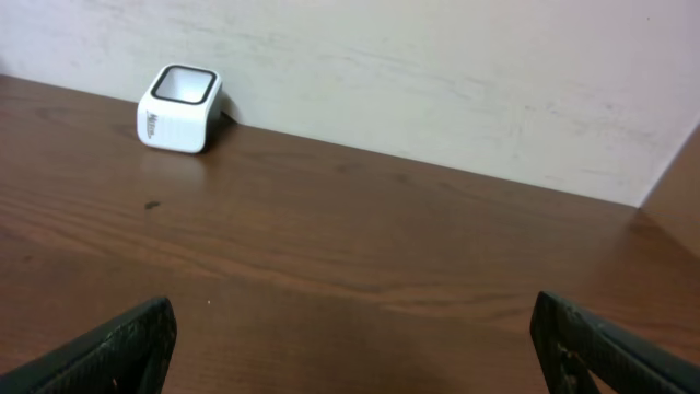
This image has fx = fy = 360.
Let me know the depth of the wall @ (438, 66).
54.5cm
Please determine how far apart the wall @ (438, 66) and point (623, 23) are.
26.5cm
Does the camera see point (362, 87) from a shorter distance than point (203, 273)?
No
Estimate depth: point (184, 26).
53.6cm
